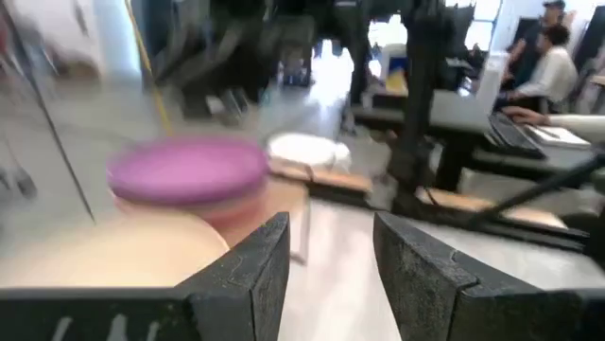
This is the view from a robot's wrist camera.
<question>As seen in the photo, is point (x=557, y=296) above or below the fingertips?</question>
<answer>below</answer>
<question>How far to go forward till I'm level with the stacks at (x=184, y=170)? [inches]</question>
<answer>10.6in</answer>
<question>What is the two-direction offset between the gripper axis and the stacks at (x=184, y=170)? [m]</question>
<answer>left by 0.164m, down by 0.075m</answer>
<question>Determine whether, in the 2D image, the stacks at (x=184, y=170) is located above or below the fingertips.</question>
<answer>above</answer>
